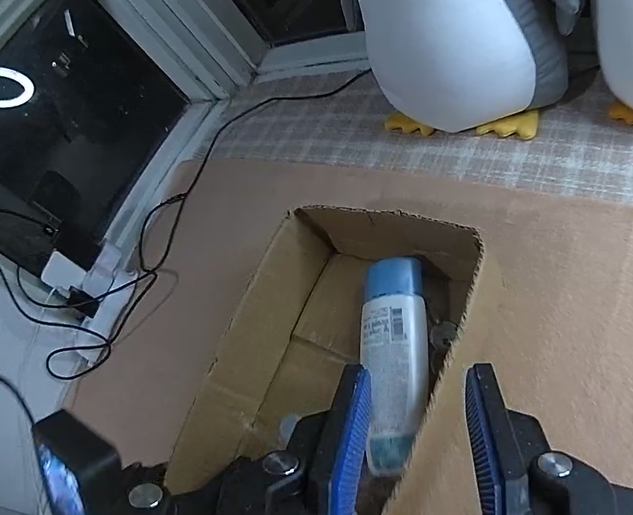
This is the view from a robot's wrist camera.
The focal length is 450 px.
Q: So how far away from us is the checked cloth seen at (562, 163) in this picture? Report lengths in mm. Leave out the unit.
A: 311
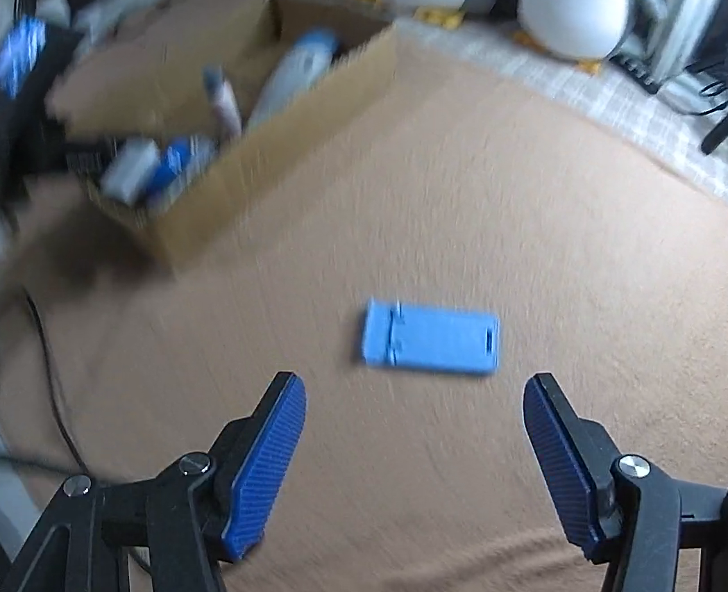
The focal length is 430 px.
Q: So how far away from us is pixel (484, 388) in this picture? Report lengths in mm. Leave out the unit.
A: 232
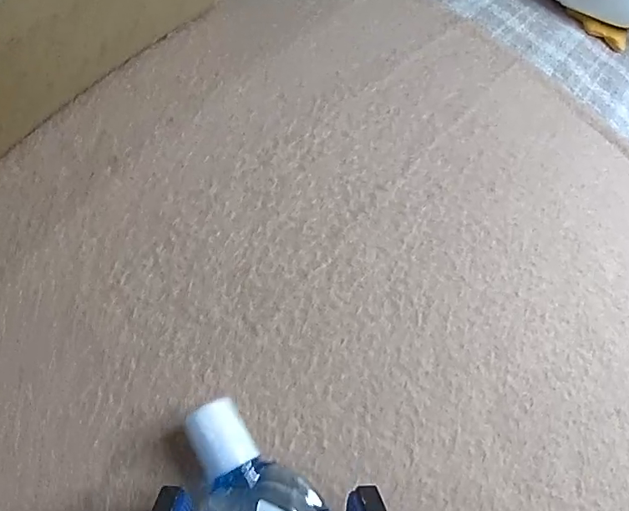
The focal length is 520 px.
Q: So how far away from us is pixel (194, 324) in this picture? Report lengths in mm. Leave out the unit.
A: 141
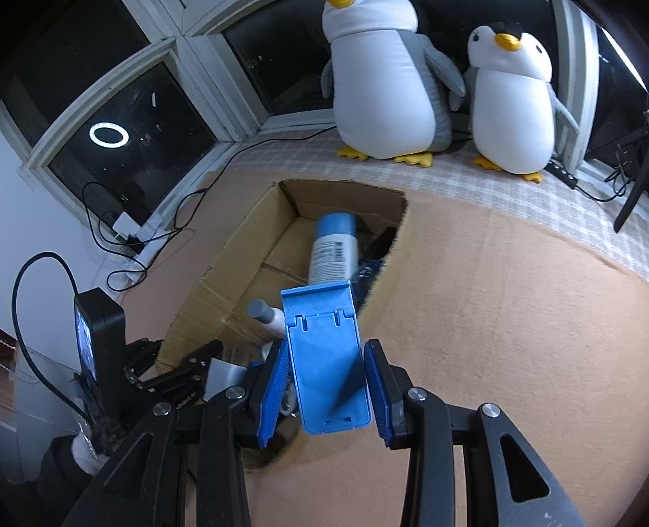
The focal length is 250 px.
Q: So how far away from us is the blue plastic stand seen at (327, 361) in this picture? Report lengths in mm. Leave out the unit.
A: 117
